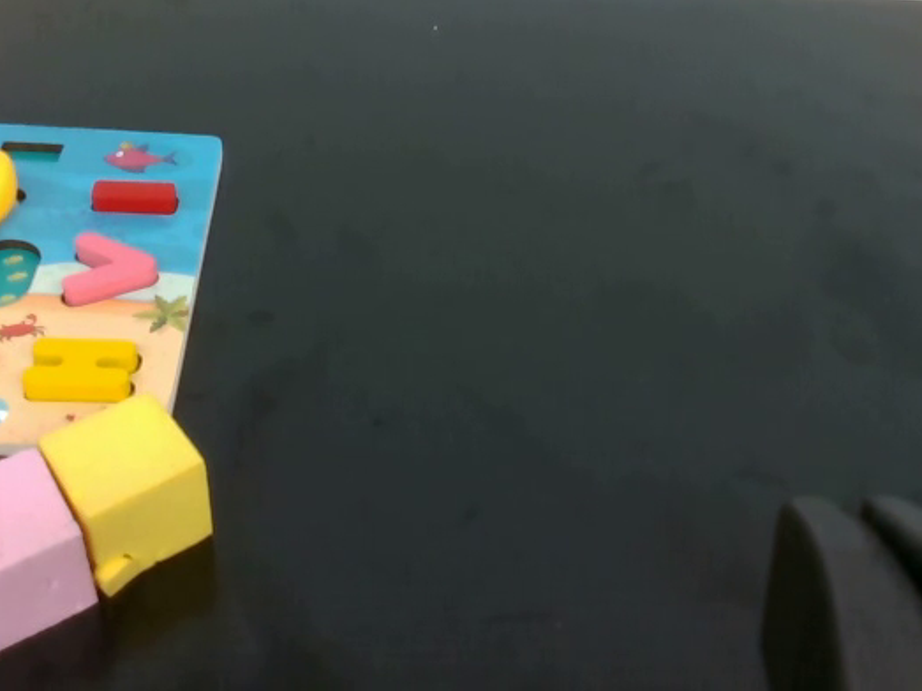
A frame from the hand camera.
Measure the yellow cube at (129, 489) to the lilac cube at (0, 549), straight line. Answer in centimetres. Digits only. 3.3
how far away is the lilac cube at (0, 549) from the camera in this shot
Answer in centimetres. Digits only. 26.5
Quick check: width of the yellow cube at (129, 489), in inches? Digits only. 1.4
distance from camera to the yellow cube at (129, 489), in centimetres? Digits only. 27.9
